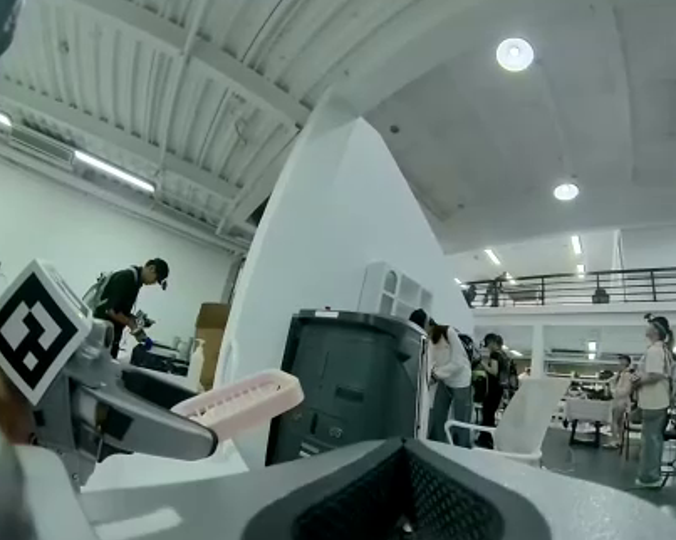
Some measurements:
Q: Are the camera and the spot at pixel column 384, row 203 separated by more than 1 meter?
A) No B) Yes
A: B
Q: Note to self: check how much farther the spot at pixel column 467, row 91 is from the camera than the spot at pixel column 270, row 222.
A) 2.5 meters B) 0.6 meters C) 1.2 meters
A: A
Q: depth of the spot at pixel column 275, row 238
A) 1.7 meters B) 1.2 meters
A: B
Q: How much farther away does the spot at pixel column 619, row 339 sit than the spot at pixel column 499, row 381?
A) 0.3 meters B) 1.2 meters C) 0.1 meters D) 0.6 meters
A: D
